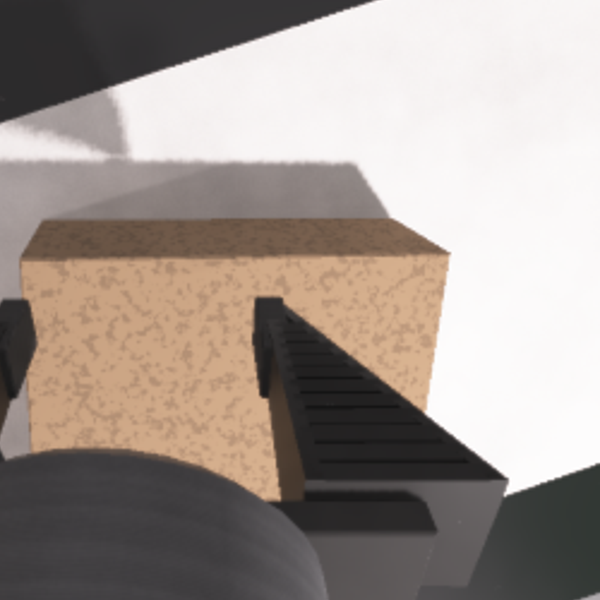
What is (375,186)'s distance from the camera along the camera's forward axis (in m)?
0.227

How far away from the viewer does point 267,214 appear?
0.716 ft

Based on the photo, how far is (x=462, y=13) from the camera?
0.206m

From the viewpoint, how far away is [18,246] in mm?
191

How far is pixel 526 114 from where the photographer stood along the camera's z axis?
9.20 inches

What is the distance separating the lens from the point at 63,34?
162mm

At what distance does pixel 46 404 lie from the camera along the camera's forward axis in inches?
6.99

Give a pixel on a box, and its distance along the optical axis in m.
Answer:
(188,318), 0.179 m
